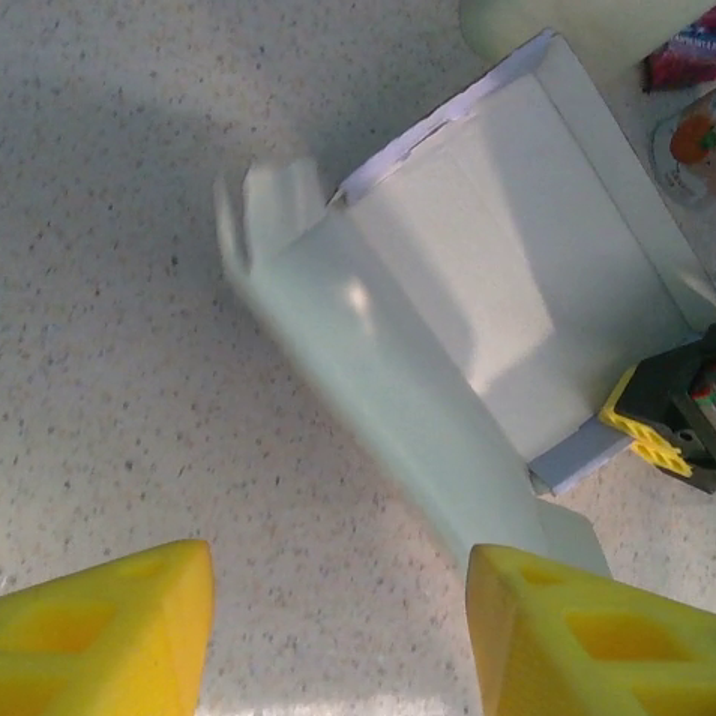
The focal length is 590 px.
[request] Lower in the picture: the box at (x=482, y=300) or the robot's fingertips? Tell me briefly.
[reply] The robot's fingertips are lower in the picture.
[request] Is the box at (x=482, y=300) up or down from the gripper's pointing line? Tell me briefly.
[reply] Shift down.
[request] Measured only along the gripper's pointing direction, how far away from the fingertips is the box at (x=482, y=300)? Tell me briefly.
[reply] I'd say 24 centimeters.
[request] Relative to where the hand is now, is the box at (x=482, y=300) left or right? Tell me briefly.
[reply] Hmm, right.
